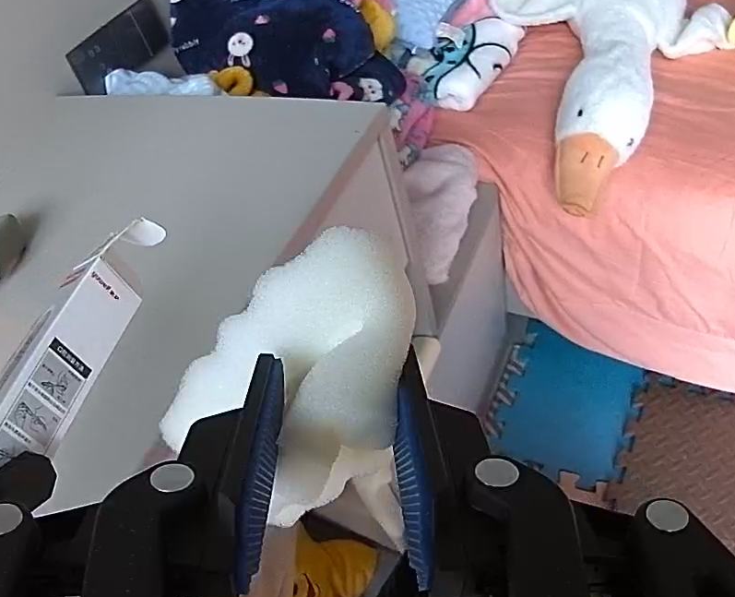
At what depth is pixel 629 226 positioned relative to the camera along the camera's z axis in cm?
73.8

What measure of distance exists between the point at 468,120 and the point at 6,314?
27.06 inches

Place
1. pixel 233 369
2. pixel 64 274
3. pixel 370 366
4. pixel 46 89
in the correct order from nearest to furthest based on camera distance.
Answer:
pixel 370 366 → pixel 233 369 → pixel 64 274 → pixel 46 89

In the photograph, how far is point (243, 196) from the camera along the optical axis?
40.0 centimetres

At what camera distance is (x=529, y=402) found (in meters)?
1.040

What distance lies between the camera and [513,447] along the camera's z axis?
0.991m

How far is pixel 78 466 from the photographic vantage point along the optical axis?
0.283m

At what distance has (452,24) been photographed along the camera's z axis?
0.883 meters

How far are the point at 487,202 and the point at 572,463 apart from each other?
0.499m

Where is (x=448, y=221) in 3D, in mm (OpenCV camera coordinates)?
(108, -100, 739)

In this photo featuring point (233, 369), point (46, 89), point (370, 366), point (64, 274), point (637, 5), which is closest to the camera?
point (370, 366)

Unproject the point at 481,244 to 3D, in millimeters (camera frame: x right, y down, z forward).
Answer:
(161, -74, 784)

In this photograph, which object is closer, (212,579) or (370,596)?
(212,579)

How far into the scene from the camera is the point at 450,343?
2.427 ft

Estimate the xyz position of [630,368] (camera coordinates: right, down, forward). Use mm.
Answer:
(514, 148, 1024)

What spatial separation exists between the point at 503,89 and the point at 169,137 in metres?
0.585

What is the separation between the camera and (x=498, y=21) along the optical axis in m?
0.895

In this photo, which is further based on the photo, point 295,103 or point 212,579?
point 295,103

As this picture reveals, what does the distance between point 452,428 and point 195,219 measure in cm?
34.1

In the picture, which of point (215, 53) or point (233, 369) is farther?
point (215, 53)

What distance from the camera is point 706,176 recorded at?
67.0 centimetres

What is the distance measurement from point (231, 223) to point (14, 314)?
0.190 m

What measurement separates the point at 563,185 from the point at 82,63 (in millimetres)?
674
